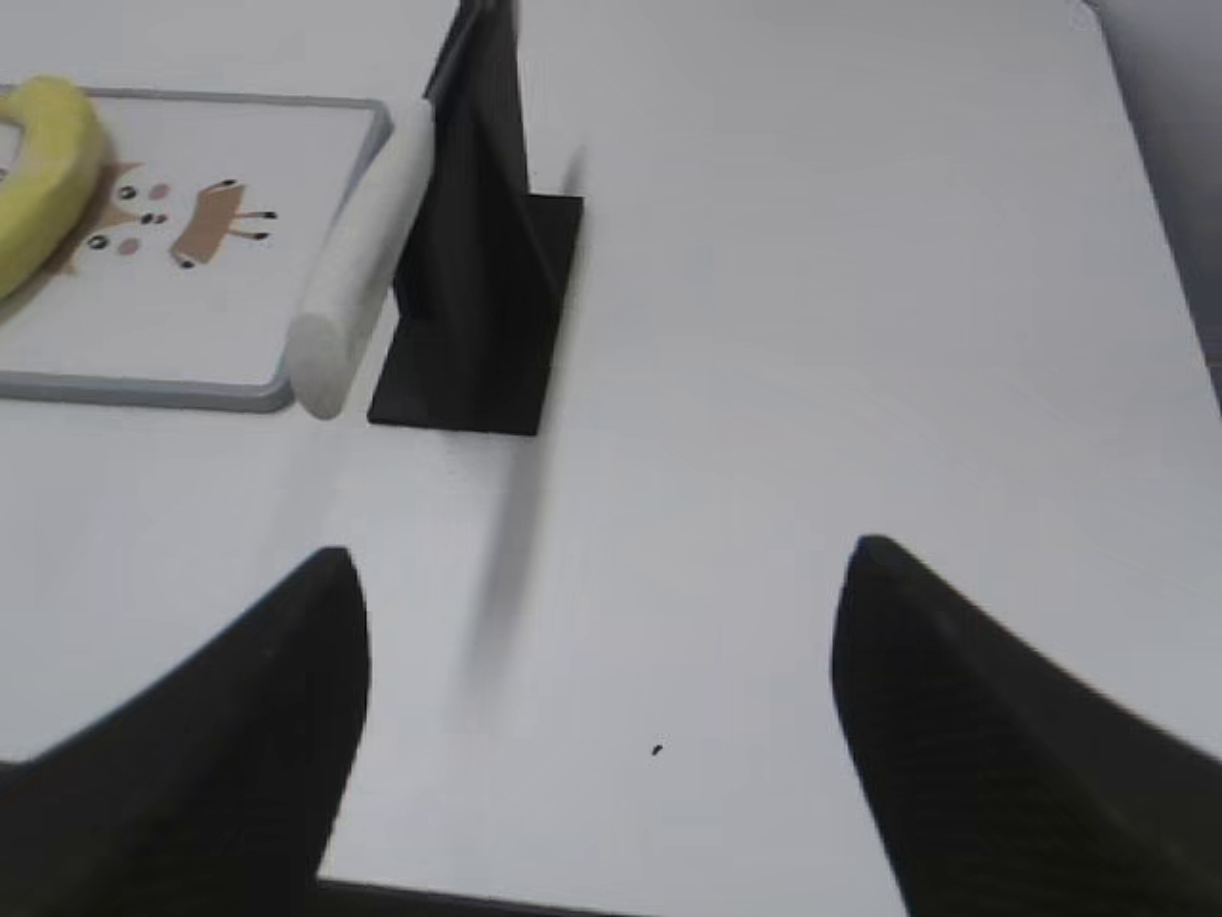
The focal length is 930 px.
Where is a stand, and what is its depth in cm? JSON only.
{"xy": [478, 249], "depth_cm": 40.8}
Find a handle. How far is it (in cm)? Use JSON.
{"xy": [356, 270], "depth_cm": 28.4}
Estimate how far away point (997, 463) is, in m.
0.414
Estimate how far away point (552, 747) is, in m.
0.348
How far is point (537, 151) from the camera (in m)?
0.540
